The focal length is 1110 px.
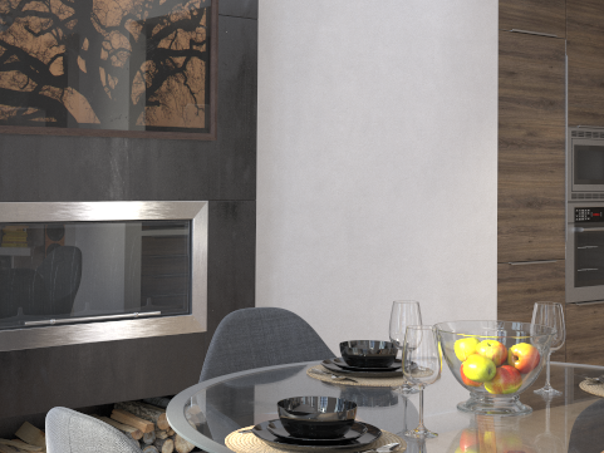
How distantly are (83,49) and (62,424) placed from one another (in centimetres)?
225

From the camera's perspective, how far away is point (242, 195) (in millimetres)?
4457

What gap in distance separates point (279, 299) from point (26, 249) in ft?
4.82

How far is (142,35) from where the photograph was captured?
409 cm

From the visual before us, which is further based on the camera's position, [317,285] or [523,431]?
[317,285]

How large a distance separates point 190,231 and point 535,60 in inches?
106

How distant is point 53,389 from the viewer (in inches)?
155

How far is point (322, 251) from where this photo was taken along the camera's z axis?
5.18 metres

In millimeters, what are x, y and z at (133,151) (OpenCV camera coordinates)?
(-626, -280, 4111)

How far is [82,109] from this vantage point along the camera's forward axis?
394 cm

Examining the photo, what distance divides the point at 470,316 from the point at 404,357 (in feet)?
11.9

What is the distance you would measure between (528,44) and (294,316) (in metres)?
3.16

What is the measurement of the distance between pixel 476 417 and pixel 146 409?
81.5 inches

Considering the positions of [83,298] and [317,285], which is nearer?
[83,298]

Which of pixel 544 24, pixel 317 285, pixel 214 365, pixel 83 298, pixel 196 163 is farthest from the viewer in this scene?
pixel 544 24

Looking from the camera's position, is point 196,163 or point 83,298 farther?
point 196,163

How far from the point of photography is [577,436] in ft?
7.73

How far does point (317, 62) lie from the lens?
201 inches

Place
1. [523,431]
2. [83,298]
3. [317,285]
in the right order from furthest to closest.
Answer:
1. [317,285]
2. [83,298]
3. [523,431]

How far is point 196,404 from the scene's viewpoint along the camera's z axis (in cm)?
259

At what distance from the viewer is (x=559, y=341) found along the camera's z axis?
9.11 ft

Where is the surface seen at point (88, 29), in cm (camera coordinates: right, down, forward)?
(-77, -71, 394)

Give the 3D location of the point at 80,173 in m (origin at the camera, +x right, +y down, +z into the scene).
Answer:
(-0.79, -0.19, 3.97)
